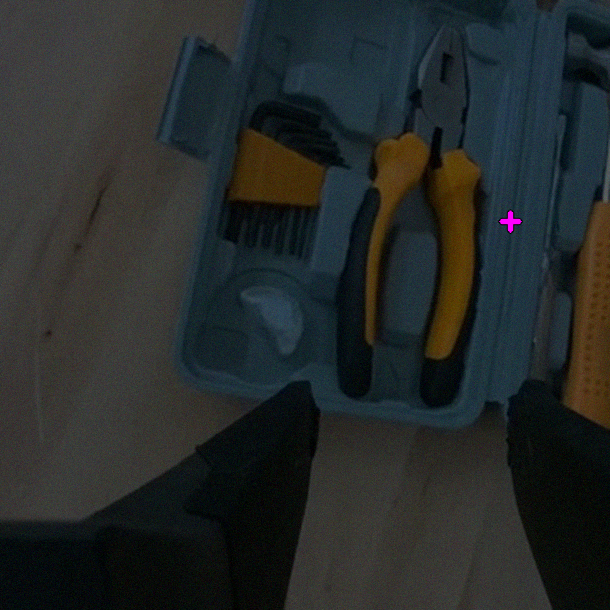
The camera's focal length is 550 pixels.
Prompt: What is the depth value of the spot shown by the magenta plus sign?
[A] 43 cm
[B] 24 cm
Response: [B] 24 cm

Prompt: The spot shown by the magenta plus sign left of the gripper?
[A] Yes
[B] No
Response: [B] No

